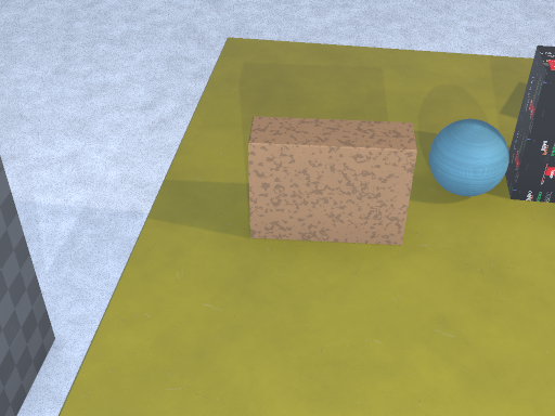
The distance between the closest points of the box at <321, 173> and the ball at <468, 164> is 3.9cm.
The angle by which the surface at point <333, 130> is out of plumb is 90 deg.
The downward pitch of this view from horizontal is 39 deg.
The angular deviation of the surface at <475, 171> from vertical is 15 deg.
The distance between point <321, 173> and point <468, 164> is 13.3cm.
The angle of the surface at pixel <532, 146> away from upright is 0 deg.
